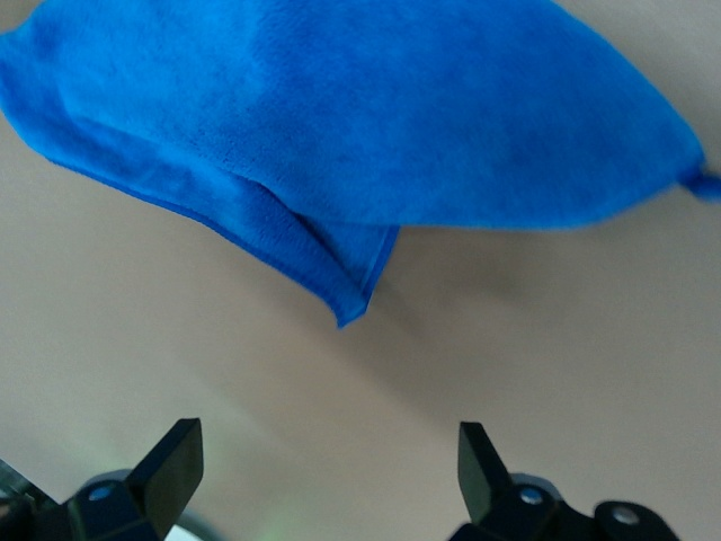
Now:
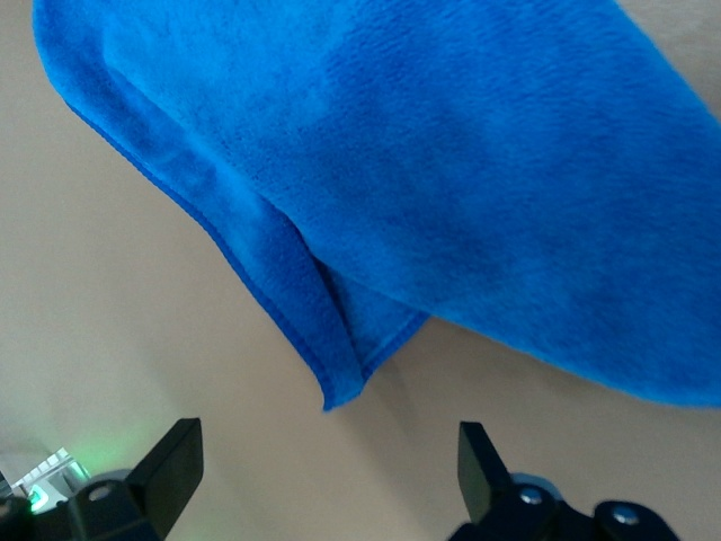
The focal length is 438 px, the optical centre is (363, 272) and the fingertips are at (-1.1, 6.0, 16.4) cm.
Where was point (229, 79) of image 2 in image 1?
[178, 90]
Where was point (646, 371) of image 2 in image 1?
[563, 205]
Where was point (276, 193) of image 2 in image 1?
[246, 167]
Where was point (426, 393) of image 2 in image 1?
[421, 297]
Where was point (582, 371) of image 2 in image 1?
[520, 223]
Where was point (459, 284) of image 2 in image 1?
[409, 191]
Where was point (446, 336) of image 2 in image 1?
[419, 242]
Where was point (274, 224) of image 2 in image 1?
[252, 195]
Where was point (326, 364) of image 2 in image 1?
[328, 288]
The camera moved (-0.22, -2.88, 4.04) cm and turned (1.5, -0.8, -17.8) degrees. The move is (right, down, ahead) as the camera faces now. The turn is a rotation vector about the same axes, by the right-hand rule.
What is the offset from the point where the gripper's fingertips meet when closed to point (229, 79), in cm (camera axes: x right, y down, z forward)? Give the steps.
In image 1: (178, 90)
Lens distortion: small
With the camera's turn undone = (178, 90) rotated by (-1.5, 0.8, 17.8) degrees = (249, 58)
Disparity in y = 58 - 79 = -21 px
Pixels from centre = 58 - 272 = -214 px
Depth = (focal length * move down - pixels from centre * move ahead) / disparity = (438 * (-2.88) - (-214) * 4.04) / (-21) = (-1261.44 - (-864.56)) / (-21) = -396.88 / (-21) = 18.9 cm
Right of the camera = (x - centre x) * depth / focal length = (229 - 363) * 18.9 / 438 = -5.8 cm
Down from the camera = (y - centre y) * depth / focal length = (79 - 272) * 18.9 / 438 = -8.3 cm
Offset = (right, down, depth) - fingertips = (-5.8, -8.3, 18.9) - (-1.1, 6.0, 16.4) = (-4.7, -14.3, 2.5) cm
Would the fingertips close on that exact spot? no
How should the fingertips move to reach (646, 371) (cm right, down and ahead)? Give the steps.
In image 1: (563, 205)
Lens distortion: small
With the camera's turn undone = (563, 205) rotated by (-1.5, 0.8, 17.8) degrees = (579, 282)
Disparity in y = 282 - 371 = -89 px
Pixels from centre = 282 - 272 = 10 px
Depth = (focal length * move down - pixels from centre * move ahead) / disparity = (438 * (-2.88) - 10 * 4.04) / (-89) = (-1261.44 - 40.4) / (-89) = -1301.84 / (-89) = 14.6 cm
Right of the camera ~ 9.6 cm
Down from the camera ~ 3.4 cm
Offset = (right, down, depth) - fingertips = (9.6, 3.4, 14.6) - (-1.1, 6.0, 16.4) = (10.7, -2.6, -1.8) cm
Would the fingertips close on that exact spot? no
